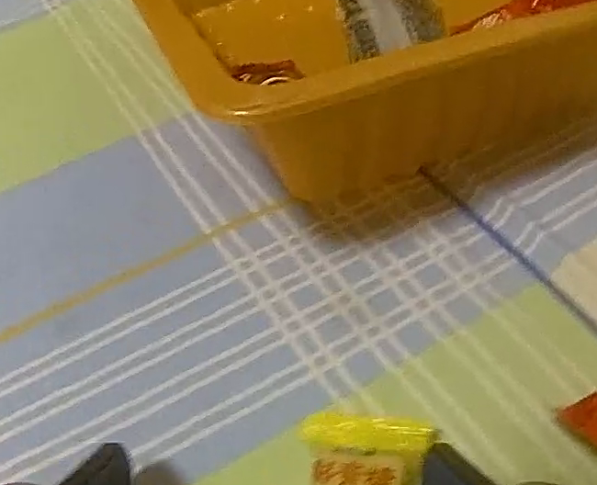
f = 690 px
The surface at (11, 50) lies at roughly 33 centimeters from the camera.
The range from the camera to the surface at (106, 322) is 21 centimeters.
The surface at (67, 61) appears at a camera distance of 32 centimeters.
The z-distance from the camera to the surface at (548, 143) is 24 centimeters.
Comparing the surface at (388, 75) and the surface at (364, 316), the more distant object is the surface at (364, 316).
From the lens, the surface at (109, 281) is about 22 centimeters away.
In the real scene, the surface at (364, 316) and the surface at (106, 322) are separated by 8 centimeters, point to point.
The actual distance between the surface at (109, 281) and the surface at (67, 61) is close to 15 centimeters.
